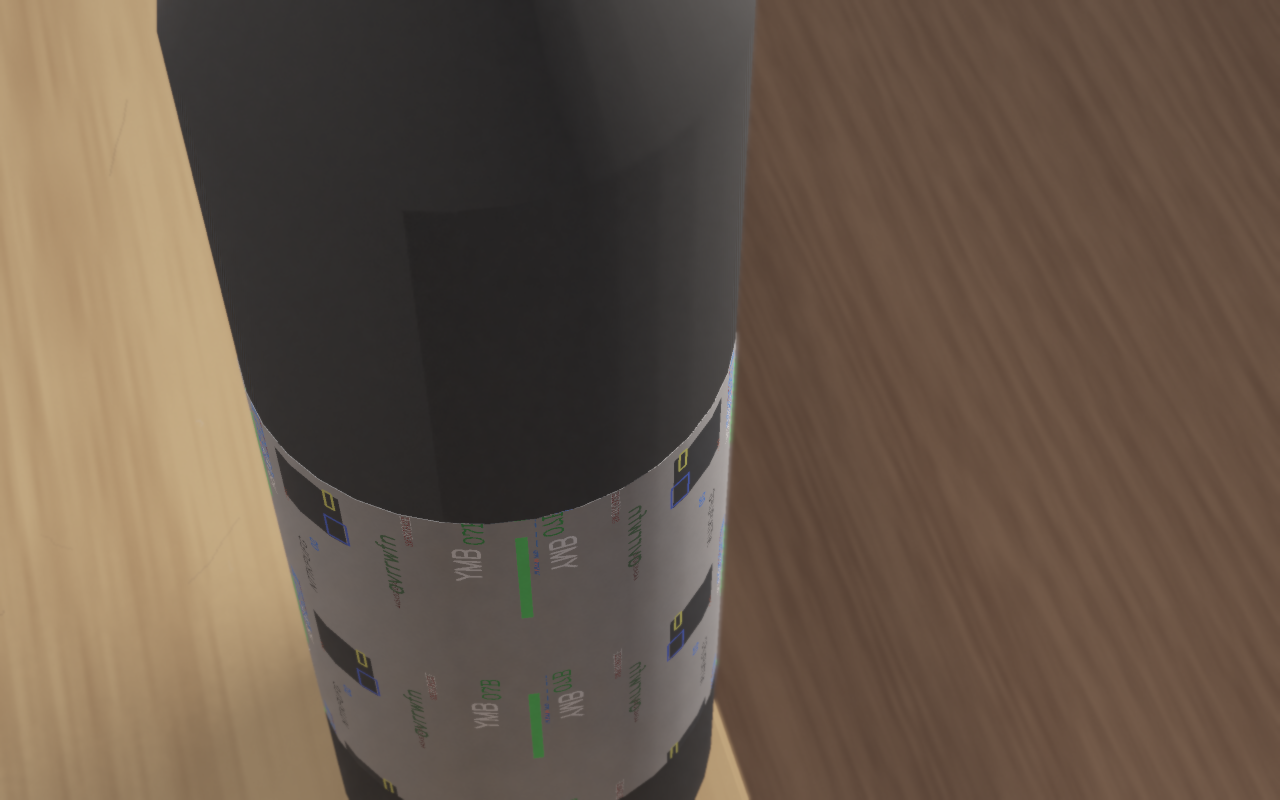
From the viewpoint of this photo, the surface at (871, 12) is 1806 mm away.
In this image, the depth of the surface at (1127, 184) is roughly 1691 mm.
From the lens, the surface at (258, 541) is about 532 mm away.
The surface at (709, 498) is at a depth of 389 mm.
